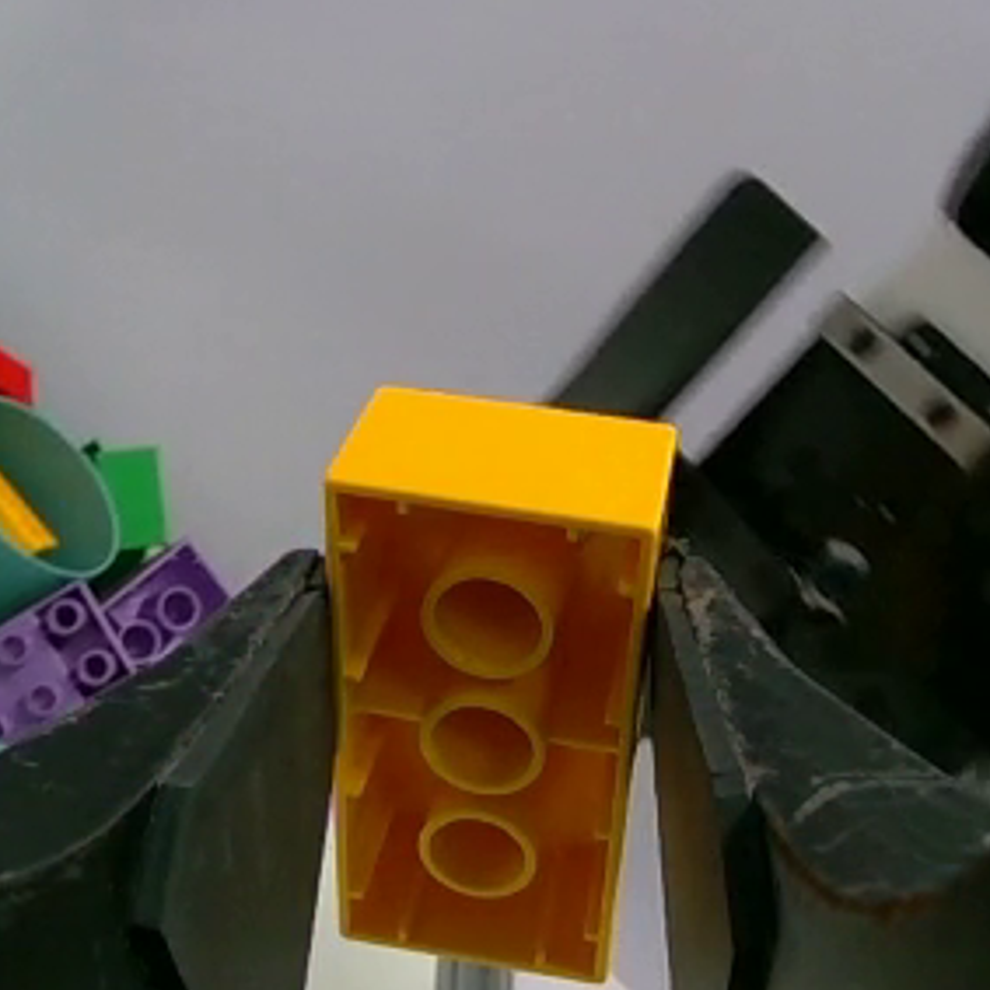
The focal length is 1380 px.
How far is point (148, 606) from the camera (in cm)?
42.1
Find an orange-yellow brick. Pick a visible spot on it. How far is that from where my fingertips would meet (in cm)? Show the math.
Where the fingertips would meet: pixel (494, 584), depth ≈ 14.9 cm
Orange-yellow brick: pixel (495, 529), depth ≈ 13.0 cm
Forward = object depth − fingertip depth = 13.0 − 14.9 = -1.9 cm
Right of the fingertips ≈ 0.1 cm
Down from the fingertips ≈ -0.7 cm
Straight-line distance = √(forward² + right² + down²) = √((-1.9)² + 0.1² + (-0.7)²) = 2.0 cm
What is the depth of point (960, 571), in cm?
25.0
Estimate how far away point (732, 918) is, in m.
0.083
